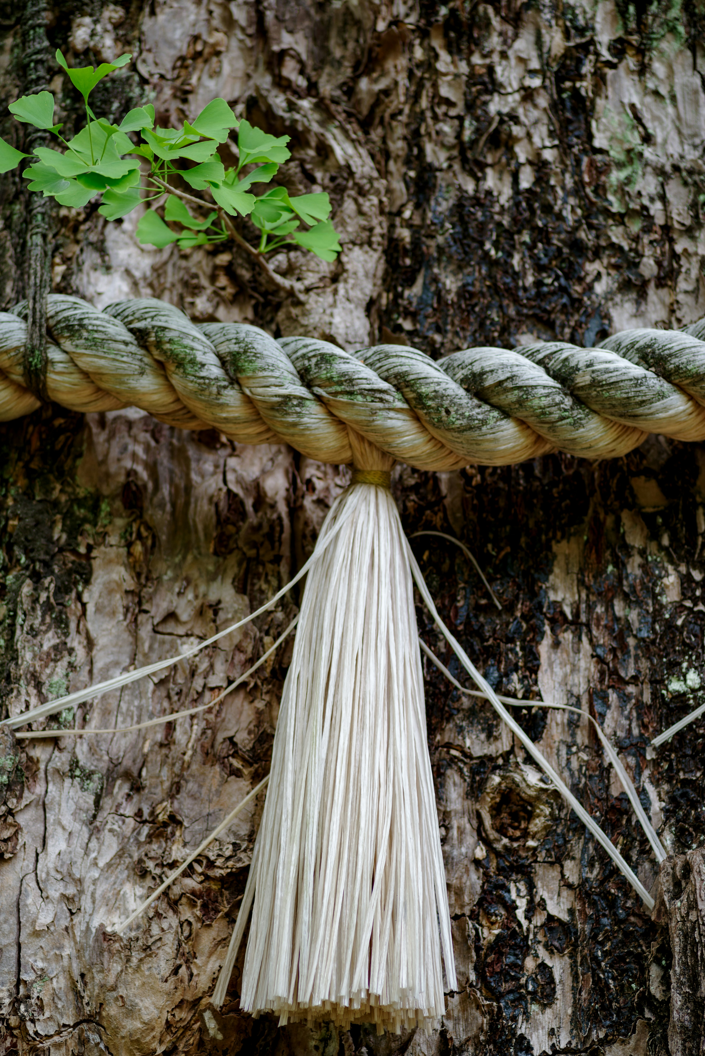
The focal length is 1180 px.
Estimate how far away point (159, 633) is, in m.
0.99
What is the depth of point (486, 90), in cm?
109.9
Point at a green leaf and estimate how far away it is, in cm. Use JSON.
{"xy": [89, 73], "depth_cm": 85.1}
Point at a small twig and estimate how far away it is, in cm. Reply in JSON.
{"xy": [237, 240], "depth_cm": 99.1}
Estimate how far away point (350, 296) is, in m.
1.07
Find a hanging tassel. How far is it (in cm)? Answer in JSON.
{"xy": [349, 795], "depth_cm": 86.1}
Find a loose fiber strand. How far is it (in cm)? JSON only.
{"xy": [527, 739], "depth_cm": 91.3}
